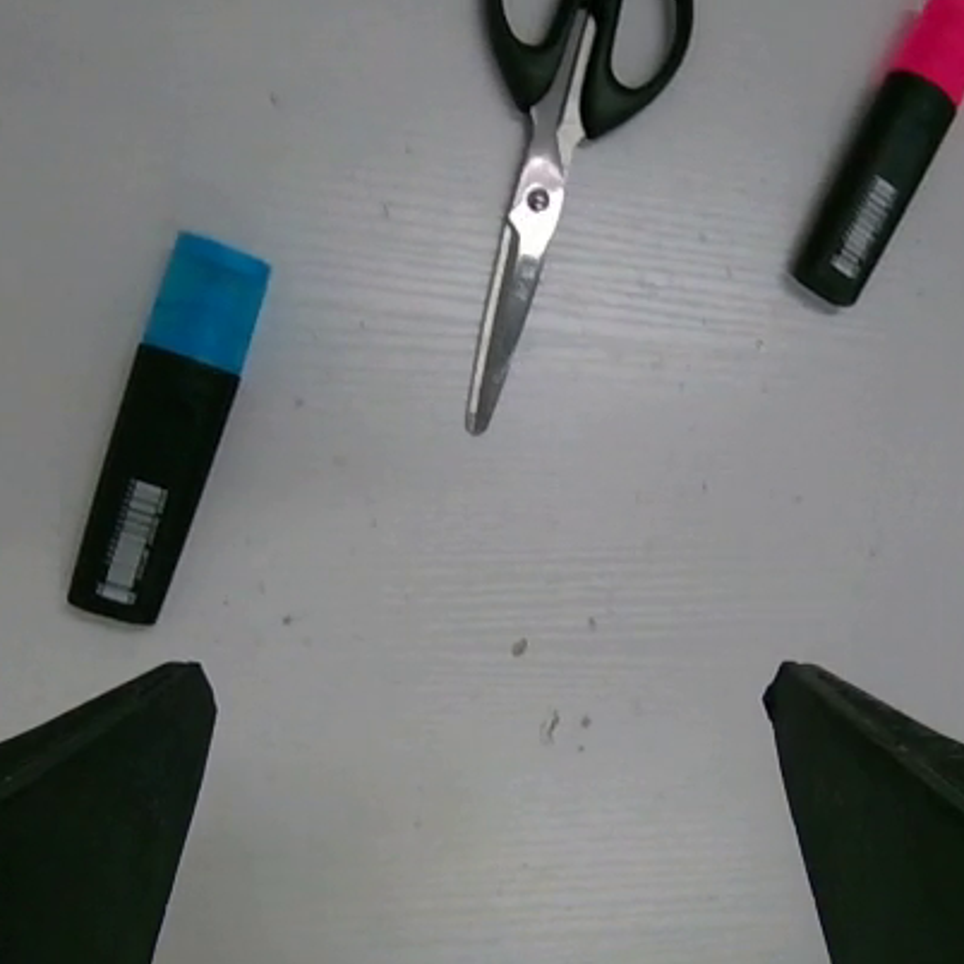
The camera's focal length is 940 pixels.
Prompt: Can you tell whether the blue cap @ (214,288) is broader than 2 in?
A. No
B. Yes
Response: A. No

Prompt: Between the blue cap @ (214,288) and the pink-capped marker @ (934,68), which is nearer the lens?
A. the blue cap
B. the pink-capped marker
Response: A. the blue cap

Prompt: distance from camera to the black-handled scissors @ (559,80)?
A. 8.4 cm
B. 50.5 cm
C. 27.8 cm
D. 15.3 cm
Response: C. 27.8 cm

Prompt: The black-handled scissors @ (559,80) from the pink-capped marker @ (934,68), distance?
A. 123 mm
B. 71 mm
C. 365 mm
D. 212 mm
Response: A. 123 mm

